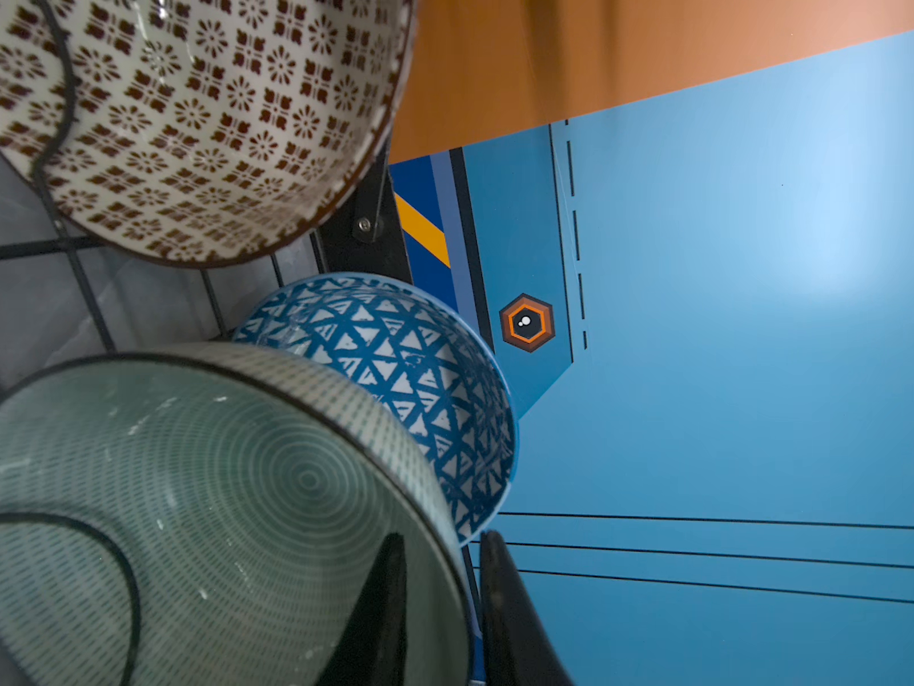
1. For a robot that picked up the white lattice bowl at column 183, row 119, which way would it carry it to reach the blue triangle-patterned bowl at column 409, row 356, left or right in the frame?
right
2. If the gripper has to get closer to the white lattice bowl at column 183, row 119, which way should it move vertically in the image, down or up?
up
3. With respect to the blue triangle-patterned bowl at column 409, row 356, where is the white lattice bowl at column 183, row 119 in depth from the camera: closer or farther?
closer
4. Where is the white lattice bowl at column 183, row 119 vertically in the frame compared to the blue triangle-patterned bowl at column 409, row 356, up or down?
up
